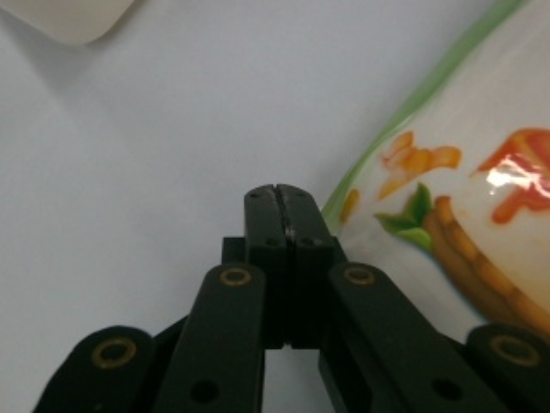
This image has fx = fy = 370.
How far back from the lens is the surface at [313, 274]?
Answer:
3.1 inches
Distance of the surface at [243, 93] relative to the surface at [430, 288]?
Answer:
3.6 inches
Looking at this photo, what's the depth of the surface at [315, 317]?
Answer:
3.2 inches
Range to the surface at [59, 200]?
Answer:
6.1 inches
